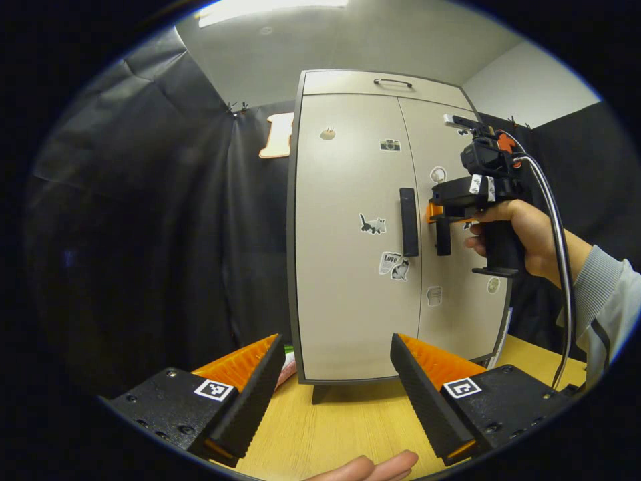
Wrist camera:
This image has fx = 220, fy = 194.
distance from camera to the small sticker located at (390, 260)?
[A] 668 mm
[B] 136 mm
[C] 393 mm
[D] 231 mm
[C]
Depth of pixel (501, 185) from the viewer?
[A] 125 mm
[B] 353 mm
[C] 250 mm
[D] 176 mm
[D]
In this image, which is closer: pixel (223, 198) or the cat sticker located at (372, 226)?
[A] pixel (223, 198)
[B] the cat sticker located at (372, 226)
[B]
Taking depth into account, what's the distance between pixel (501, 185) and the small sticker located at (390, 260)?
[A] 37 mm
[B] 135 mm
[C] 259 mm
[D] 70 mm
[C]
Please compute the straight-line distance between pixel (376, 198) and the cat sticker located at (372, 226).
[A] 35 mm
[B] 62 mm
[B]
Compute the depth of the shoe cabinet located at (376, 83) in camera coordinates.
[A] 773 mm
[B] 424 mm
[B]
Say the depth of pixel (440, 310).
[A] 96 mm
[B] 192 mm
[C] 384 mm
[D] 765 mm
[C]
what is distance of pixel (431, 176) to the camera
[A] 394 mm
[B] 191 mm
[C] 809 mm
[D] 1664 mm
[A]
